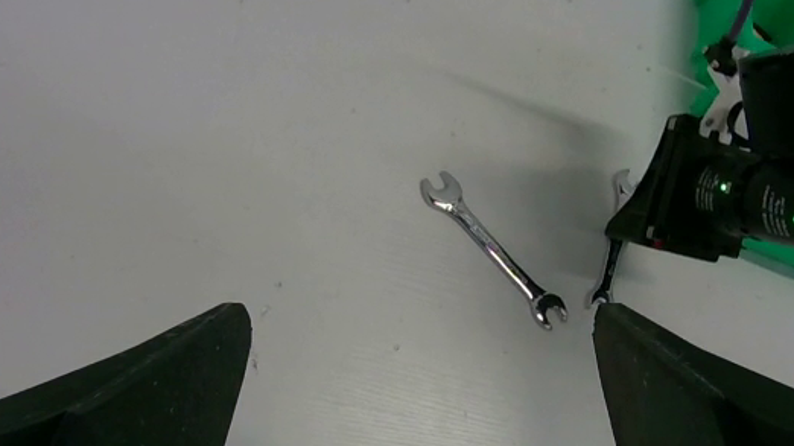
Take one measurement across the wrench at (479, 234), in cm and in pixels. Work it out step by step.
Physical span ≈ 12.7 cm
Edge pixels: (439, 189), (546, 311)
Span in pixels = √((546 − 439)² + (311 − 189)²) = 162 px
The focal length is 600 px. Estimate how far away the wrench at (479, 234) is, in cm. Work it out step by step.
Distance = focal length × physical span / span in pixels = 600 × 12.7 / 162 = 47.0 cm
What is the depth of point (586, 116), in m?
0.55
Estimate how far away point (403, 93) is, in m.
0.49
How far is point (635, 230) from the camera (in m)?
0.45
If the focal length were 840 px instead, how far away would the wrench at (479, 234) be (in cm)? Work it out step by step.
Distance = focal length × physical span / span in pixels = 840 × 12.7 / 162 = 65.9 cm
